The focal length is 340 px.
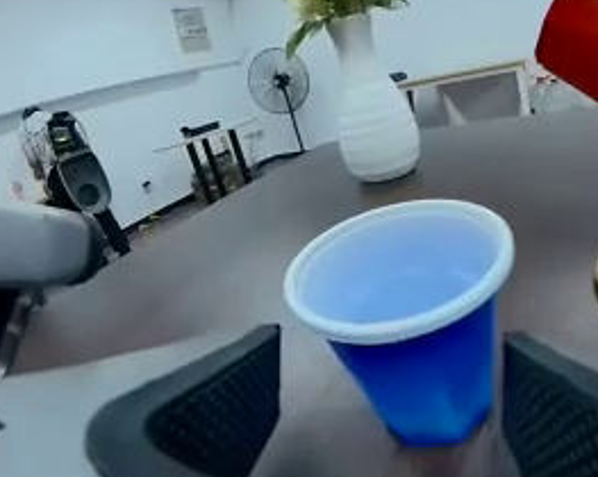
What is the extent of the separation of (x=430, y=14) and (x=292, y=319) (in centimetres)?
337.0

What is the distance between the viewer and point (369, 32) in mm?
339

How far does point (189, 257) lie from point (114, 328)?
11.5cm

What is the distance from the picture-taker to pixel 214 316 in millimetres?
258

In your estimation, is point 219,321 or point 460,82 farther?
point 460,82

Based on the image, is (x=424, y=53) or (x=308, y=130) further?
(x=308, y=130)

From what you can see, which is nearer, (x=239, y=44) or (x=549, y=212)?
(x=549, y=212)

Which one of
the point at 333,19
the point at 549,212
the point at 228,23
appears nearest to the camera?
the point at 549,212

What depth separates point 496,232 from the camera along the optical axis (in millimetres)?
98

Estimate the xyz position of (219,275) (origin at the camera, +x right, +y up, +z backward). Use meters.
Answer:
(-0.070, -0.034, -0.317)

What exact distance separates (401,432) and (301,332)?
9.9 cm

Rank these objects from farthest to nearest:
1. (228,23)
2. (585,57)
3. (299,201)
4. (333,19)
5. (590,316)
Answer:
(228,23)
(299,201)
(333,19)
(590,316)
(585,57)

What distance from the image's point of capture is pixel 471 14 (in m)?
2.349

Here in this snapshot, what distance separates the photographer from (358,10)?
1.051ft

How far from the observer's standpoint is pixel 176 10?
11.311ft

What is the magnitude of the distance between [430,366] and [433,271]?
3.4cm

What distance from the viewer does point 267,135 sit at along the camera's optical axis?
14.943 feet

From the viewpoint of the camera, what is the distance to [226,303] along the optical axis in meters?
0.272

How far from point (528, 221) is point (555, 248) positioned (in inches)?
1.73

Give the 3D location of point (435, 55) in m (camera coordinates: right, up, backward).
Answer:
(1.245, 1.719, -2.746)

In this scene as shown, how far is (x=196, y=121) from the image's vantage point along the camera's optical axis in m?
3.932

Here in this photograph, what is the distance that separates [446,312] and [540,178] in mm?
269

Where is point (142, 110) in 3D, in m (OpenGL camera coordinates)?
(-1.698, 1.266, -3.445)
